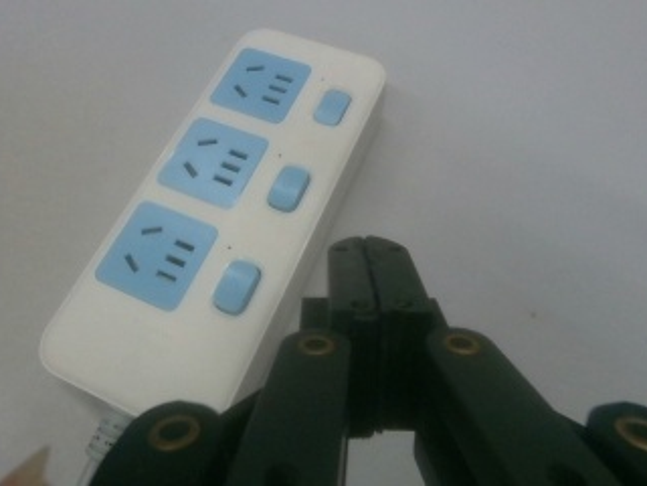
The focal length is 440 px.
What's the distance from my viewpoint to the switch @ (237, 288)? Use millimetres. 149 mm
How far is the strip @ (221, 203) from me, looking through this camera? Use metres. 0.165 m
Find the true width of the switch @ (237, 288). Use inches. 0.5 in
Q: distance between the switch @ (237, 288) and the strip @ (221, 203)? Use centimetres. 3.5 cm
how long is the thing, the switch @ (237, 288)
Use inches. 0.7 in
